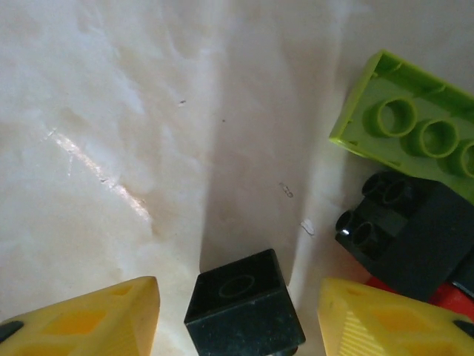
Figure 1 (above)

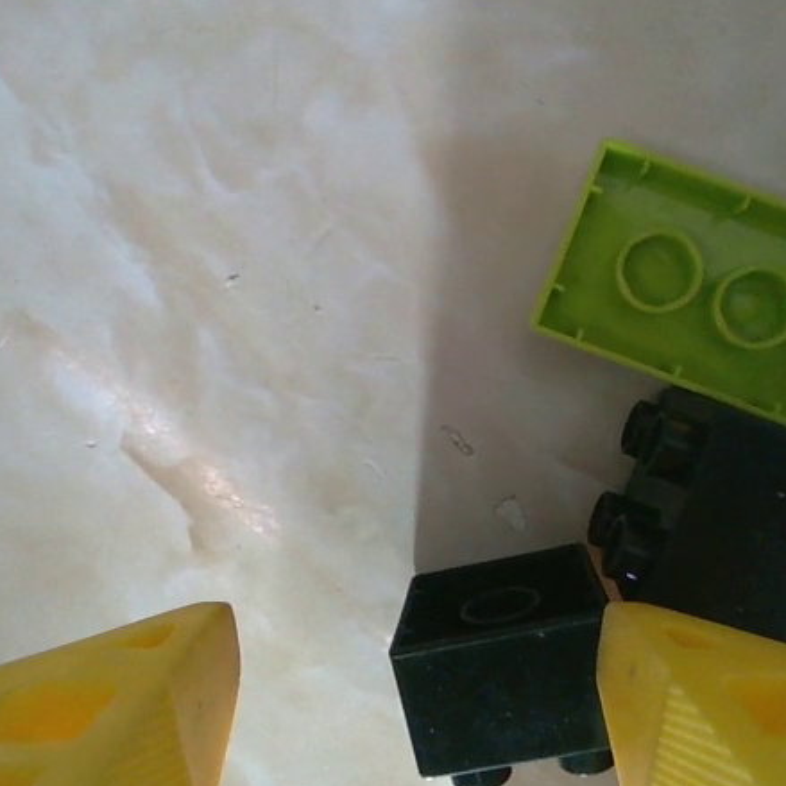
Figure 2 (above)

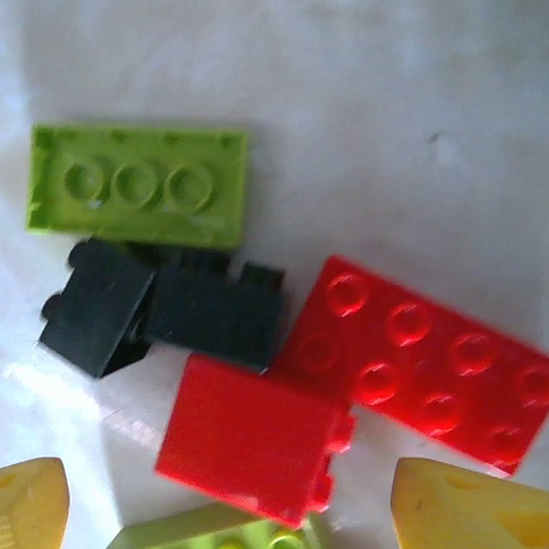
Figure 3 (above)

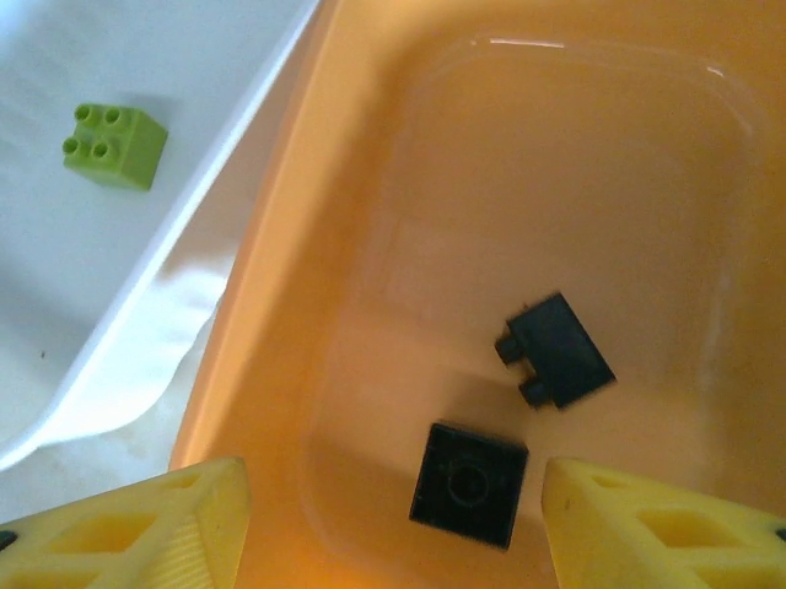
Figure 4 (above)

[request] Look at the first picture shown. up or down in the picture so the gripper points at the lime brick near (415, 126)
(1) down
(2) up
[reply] (2) up
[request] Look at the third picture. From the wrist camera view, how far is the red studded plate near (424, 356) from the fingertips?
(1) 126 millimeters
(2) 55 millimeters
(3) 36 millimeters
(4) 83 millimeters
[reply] (2) 55 millimeters
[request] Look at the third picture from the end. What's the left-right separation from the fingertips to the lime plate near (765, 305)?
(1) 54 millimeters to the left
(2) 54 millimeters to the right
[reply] (2) 54 millimeters to the right
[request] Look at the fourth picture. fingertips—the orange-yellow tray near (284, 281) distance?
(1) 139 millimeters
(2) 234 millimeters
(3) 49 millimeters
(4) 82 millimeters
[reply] (4) 82 millimeters
